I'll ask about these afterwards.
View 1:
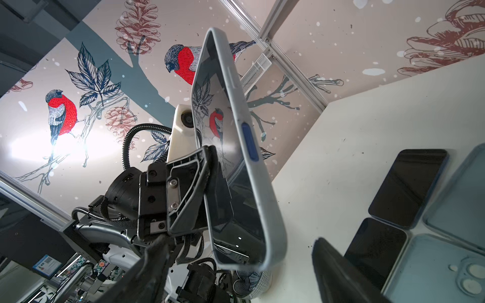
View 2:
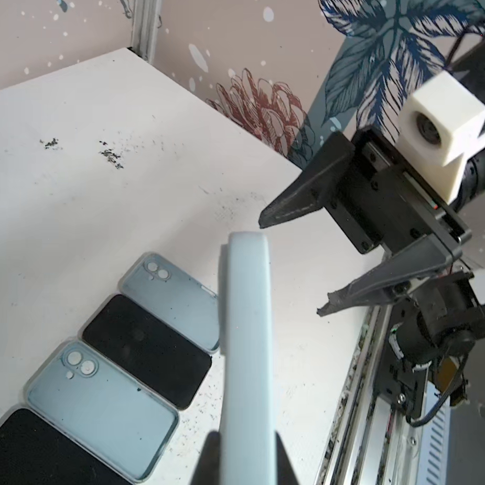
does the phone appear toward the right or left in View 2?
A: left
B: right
A
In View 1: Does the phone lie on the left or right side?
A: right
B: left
A
